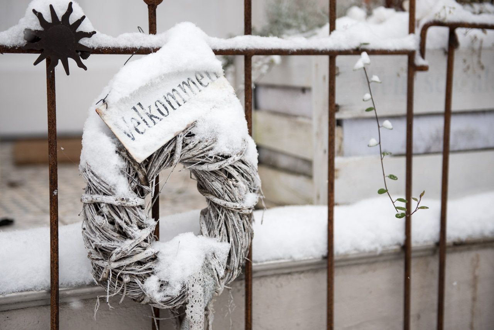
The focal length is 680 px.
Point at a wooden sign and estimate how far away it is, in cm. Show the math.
Location: (163, 109)
Endpoints: (114, 133), (226, 79)
Span in pixels = √((226 − 114)² + (133 − 79)²) = 124 px
Actual span ≈ 20.2 cm
Depth = focal length × actual span ÷ span in pixels = 680 × 20.2 ÷ 124 = 110.8 cm
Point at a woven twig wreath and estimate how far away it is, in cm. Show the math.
Location: (136, 229)
Endpoints: (88, 256), (256, 170)
Span in pixels = √((256 − 88)² + (256 − 170)²) = 189 px
Actual span ≈ 30.9 cm
Depth = focal length × actual span ÷ span in pixels = 680 × 30.9 ÷ 189 = 111.2 cm
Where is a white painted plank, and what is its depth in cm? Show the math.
Location: (320, 128)
Endpoints: (320, 56), (320, 204)
Span in pixels = 204 − 56 = 148 px
Actual span ≈ 36.1 cm
Depth = focal length × actual span ÷ span in pixels = 680 × 36.1 ÷ 148 = 165.9 cm
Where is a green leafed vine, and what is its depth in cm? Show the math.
Location: (383, 153)
Endpoints: (361, 54), (405, 216)
Span in pixels = √((405 − 361)² + (216 − 54)²) = 168 px
Actual span ≈ 32.0 cm
Depth = focal length × actual span ÷ span in pixels = 680 × 32.0 ÷ 168 = 129.5 cm
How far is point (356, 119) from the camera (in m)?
1.566
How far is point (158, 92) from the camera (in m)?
1.112
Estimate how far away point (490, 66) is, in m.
1.651
